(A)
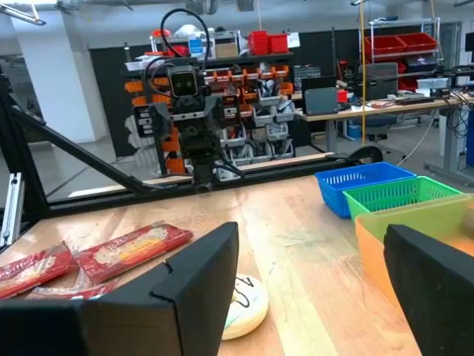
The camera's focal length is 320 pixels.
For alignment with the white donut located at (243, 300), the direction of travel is left.
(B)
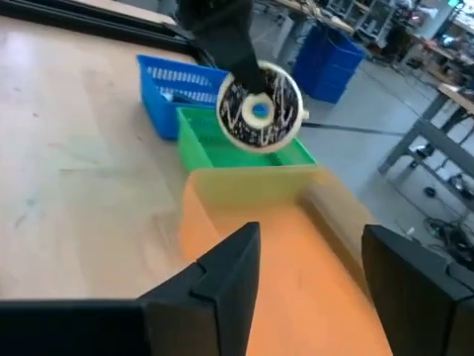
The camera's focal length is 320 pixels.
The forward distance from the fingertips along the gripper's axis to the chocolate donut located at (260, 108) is 0.228 m.
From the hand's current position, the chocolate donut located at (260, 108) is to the left.
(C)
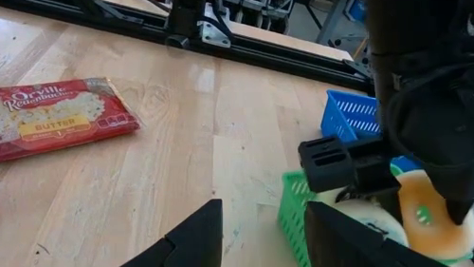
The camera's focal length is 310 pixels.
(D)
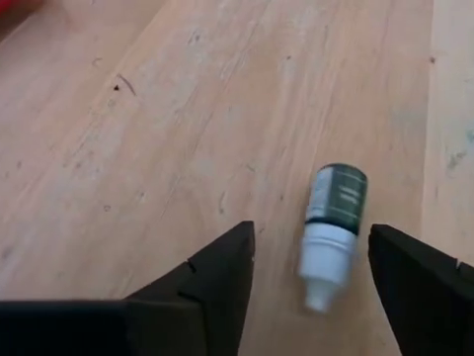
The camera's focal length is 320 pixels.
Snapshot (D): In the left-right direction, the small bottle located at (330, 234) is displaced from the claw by 0.005 m right.
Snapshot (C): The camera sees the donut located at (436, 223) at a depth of 0.254 m.
